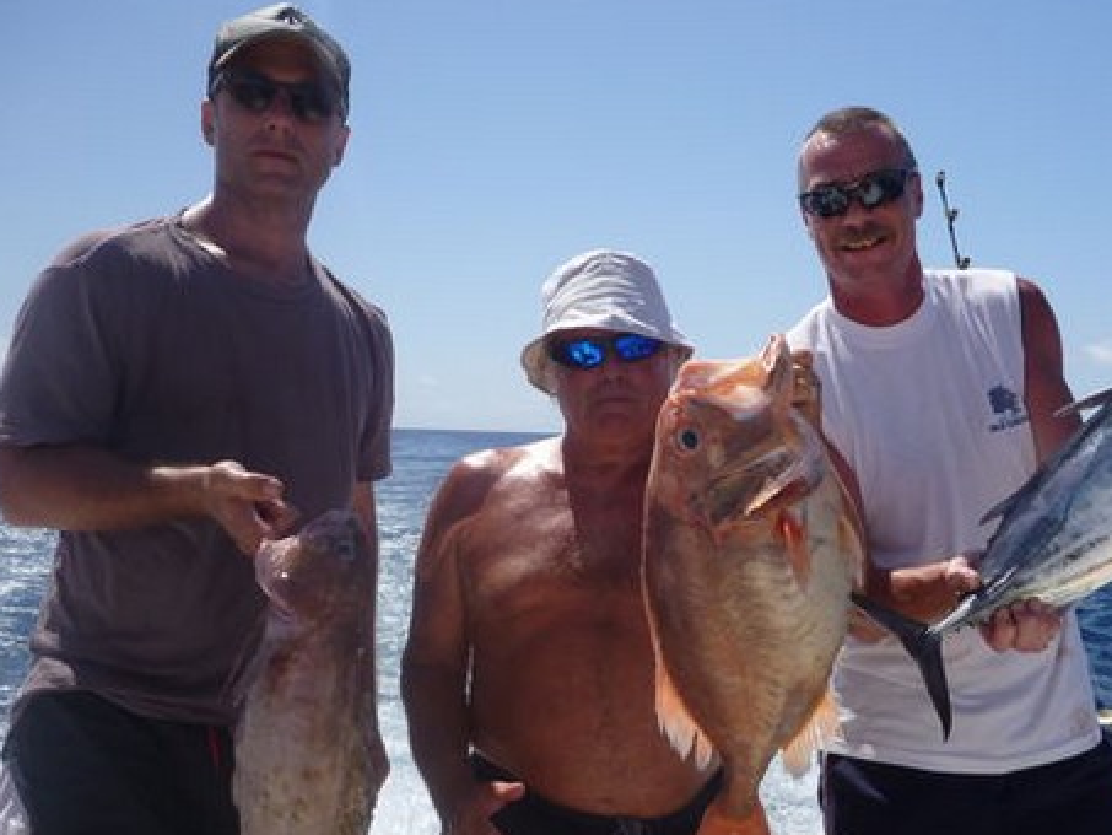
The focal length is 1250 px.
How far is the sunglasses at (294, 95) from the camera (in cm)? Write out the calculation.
Edge pixels: (210, 85), (339, 108)
Real span ≈ 16.4 cm
Span in the image = sqrt((339 - 210)^2 + (108 - 85)^2) = 131 px
Depth = focal length * real span / span in the image = 1250 * 16.4 / 131 = 156.5 cm
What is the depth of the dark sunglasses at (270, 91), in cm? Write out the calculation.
Edge pixels: (210, 85), (339, 108)
Real span ≈ 16.4 cm
Span in the image = sqrt((339 - 210)^2 + (108 - 85)^2) = 131 px
Depth = focal length * real span / span in the image = 1250 * 16.4 / 131 = 156.5 cm
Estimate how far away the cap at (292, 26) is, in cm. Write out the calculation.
Edge pixels: (213, 39), (351, 69)
Real span ≈ 17.6 cm
Span in the image = sqrt((351 - 213)^2 + (69 - 39)^2) = 141 px
Depth = focal length * real span / span in the image = 1250 * 17.6 / 141 = 156.0 cm
